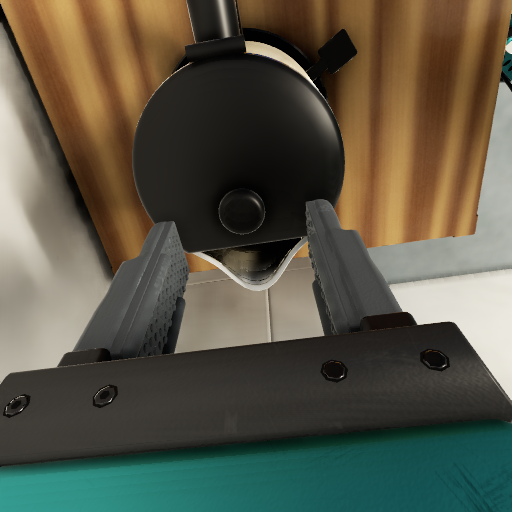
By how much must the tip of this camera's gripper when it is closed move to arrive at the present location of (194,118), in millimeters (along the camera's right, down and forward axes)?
(-25, -60, 11)

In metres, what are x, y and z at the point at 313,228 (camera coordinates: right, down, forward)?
(0.022, -0.011, 0.127)

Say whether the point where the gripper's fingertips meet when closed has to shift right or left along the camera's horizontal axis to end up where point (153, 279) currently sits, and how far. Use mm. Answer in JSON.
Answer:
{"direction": "left", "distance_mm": 29}

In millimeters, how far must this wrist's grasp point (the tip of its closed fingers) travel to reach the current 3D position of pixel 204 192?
44

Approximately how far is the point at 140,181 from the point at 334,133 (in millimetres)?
108

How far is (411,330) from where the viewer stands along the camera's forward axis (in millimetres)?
65

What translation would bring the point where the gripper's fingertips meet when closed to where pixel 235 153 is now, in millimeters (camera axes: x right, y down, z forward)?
(-5, -44, 18)

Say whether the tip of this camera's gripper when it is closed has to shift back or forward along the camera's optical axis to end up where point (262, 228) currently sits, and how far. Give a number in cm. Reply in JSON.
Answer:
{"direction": "forward", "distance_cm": 4.0}

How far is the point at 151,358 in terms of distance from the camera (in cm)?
6.9

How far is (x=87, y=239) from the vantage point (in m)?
0.434

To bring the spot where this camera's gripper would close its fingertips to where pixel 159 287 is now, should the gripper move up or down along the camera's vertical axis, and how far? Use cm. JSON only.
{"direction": "down", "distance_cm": 1.9}

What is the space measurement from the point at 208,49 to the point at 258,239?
100 mm

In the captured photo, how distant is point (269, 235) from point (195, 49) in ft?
0.333

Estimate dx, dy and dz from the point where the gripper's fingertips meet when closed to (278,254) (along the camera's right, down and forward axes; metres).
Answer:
(0.021, 0.008, 0.075)

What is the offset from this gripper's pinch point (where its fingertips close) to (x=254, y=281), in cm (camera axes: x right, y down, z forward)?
(0.4, 2.6, 7.3)

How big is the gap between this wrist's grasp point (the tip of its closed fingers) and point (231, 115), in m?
0.062

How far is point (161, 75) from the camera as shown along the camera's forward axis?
35.0cm

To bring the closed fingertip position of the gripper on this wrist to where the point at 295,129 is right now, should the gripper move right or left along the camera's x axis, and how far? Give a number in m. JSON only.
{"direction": "right", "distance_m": 0.026}

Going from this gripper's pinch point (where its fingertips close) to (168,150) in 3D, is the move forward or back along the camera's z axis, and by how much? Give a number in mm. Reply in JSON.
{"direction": "forward", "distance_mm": 18}

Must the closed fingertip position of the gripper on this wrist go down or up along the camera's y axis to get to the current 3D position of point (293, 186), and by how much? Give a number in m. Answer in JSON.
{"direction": "up", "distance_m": 0.029}
